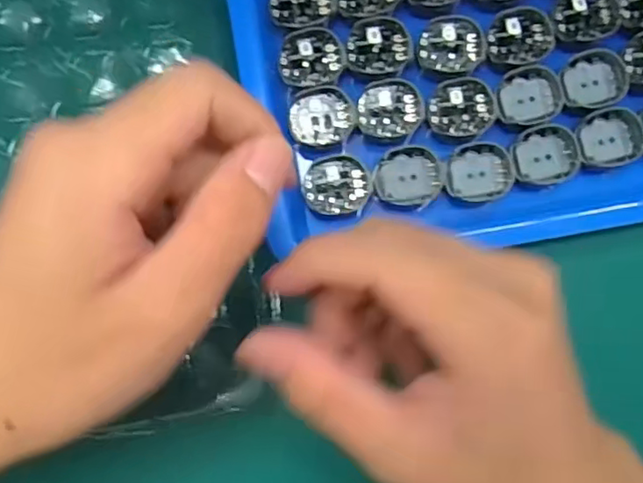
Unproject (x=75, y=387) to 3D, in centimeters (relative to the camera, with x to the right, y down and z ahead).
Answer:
(-5.8, 3.5, 14.2)

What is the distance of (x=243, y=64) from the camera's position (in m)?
0.249

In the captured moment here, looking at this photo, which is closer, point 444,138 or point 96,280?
point 96,280

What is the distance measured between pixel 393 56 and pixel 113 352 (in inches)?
7.08

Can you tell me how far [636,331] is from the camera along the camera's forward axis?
0.745 m

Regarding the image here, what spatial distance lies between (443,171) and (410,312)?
0.392 ft

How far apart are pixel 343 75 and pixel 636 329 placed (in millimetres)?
640

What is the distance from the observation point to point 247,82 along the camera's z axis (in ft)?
0.816

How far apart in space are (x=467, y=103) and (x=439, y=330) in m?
0.140

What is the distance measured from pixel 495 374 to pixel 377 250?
0.139 feet

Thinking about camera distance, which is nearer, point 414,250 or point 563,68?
point 414,250

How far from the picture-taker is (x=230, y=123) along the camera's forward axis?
158mm

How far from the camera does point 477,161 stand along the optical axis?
260 mm

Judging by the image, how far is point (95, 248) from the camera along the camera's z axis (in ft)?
0.455

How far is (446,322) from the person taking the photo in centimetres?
15.1

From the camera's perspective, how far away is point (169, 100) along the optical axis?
0.143 meters

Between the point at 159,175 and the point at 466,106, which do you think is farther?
the point at 466,106

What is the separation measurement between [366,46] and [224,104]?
5.04 inches

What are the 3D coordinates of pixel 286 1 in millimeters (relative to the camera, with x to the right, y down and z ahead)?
(-15, -105, 265)

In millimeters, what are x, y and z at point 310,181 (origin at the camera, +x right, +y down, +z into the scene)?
(-5, -25, 256)

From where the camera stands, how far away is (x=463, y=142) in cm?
25.8
